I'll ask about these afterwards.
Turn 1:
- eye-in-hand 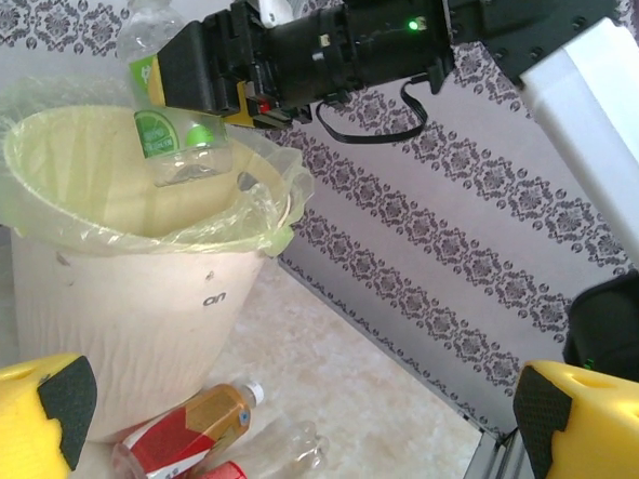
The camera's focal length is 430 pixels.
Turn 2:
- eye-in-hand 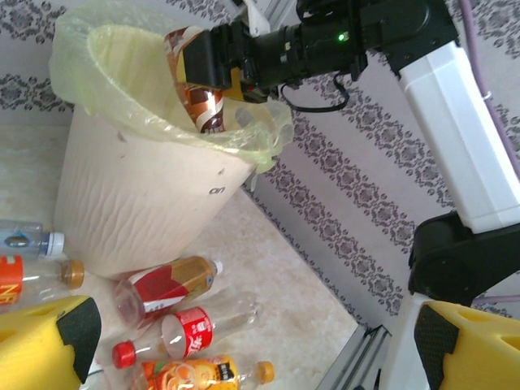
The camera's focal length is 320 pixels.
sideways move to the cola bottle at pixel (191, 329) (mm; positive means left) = 89
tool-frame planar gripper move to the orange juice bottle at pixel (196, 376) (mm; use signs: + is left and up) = 75, -301
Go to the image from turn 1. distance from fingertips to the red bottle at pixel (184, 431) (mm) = 410
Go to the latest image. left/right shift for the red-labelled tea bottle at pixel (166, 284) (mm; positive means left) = 129
